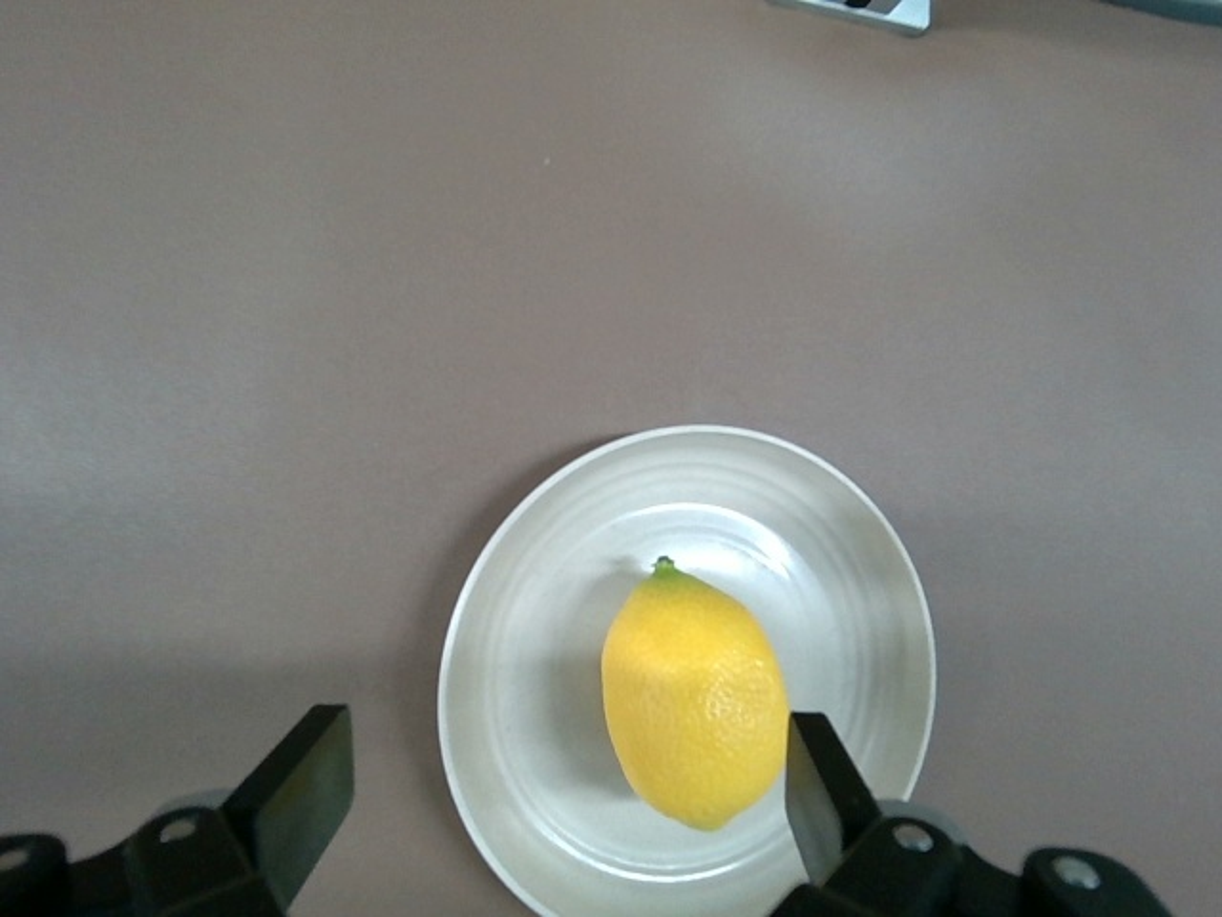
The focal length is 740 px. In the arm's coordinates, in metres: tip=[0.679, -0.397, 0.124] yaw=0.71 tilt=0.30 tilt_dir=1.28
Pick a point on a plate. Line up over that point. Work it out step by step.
Plate: pixel (514, 669)
Where the gripper would land: (512, 657)
Gap right in the image ≈ 0.000 m
Gap up in the image ≈ -0.004 m
Image right, in the arm's axes = (cos(yaw), sin(yaw)) = (cos(0.71), sin(0.71)) = (0.758, 0.652)
Image up, in the arm's axes = (-sin(yaw), cos(yaw)) = (-0.652, 0.758)
Move = gap right × image right + gap up × image up = 0.000 × (0.758, 0.652) + (-0.004) × (-0.652, 0.758) = (0.003, -0.003) m
New position = tip + move = (0.679, -0.397) + (0.003, -0.003) = (0.682, -0.400) m
Length of the move = √(0.003² + (-0.003)²) = 0.004 m
Lined up before moving (within 0.02 m)? 0.004 < 0.02, so yes
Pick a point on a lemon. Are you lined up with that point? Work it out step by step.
Lemon: pixel (695, 700)
Where the gripper would land: (512, 657)
Gap right in the image ≈ 0.054 m
Gap up in the image ≈ -0.008 m
Image right, in the arm's axes = (cos(yaw), sin(yaw)) = (cos(0.71), sin(0.71)) = (0.758, 0.652)
Image up, in the arm's axes = (-sin(yaw), cos(yaw)) = (-0.652, 0.758)
Move = gap right × image right + gap up × image up = 0.054 × (0.758, 0.652) + (-0.008) × (-0.652, 0.758) = (0.046, 0.029) m
New position = tip + move = (0.679, -0.397) + (0.046, 0.029) = (0.725, -0.368) m
Length of the move = √(0.046² + 0.029²) = 0.054 m
Lined up (within 0.02 m)? 0.054 ≥ 0.02, so no
